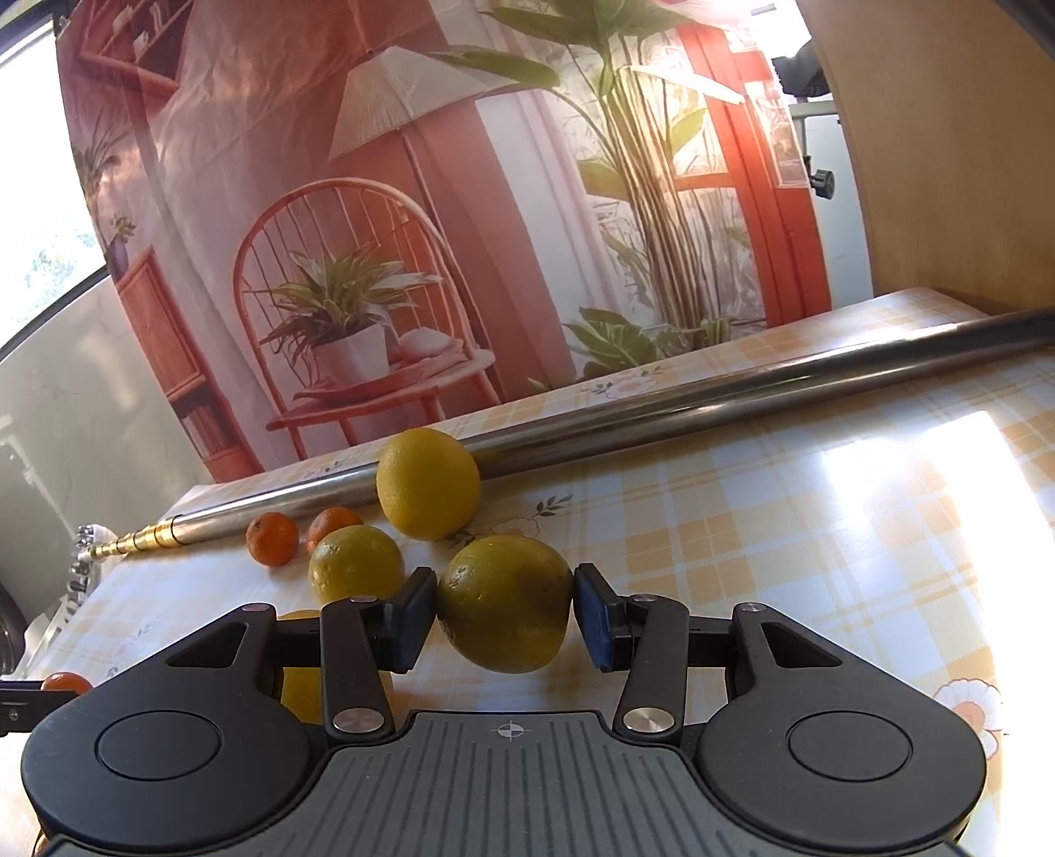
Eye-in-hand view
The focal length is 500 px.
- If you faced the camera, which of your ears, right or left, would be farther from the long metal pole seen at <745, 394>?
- right
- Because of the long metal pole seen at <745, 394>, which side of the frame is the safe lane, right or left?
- left
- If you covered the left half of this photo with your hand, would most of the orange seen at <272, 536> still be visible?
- no
